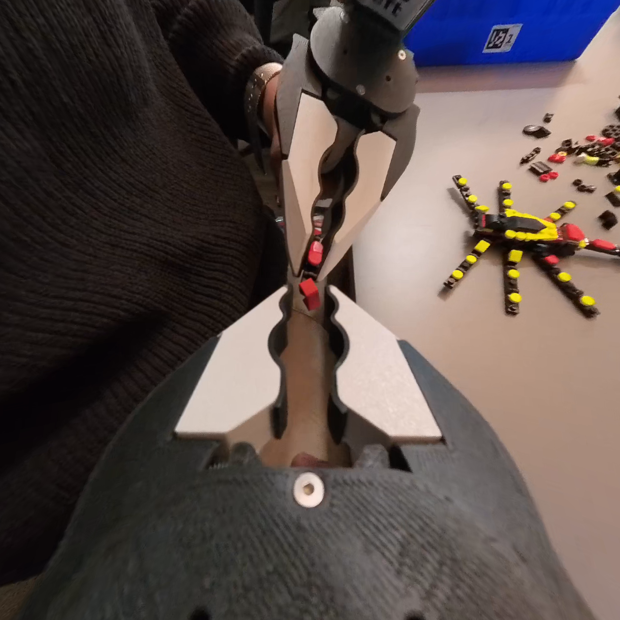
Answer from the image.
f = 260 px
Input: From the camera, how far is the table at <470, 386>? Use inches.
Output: 7.3 in.
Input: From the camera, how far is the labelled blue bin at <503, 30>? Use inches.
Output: 14.8 in.
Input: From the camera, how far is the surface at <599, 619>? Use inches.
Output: 5.1 in.
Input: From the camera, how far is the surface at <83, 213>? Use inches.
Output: 5.1 in.
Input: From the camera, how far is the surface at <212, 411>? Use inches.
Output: 2.7 in.
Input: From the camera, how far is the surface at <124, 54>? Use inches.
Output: 5.8 in.
